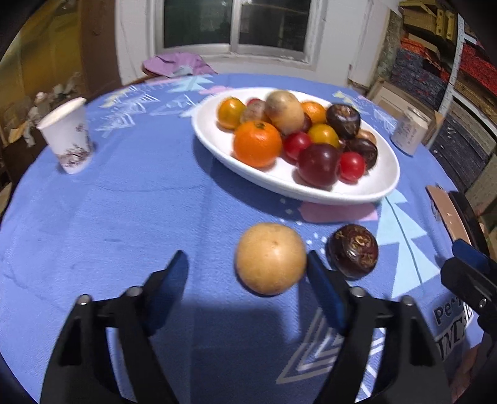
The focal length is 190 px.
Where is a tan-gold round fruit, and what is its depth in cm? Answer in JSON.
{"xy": [270, 257], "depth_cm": 9.8}
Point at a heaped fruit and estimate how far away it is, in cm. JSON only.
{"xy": [257, 145], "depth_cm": 15.3}
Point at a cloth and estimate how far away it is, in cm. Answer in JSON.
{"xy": [180, 63], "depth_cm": 75.9}
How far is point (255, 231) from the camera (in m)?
0.110
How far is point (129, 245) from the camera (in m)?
0.125
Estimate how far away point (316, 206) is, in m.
0.166
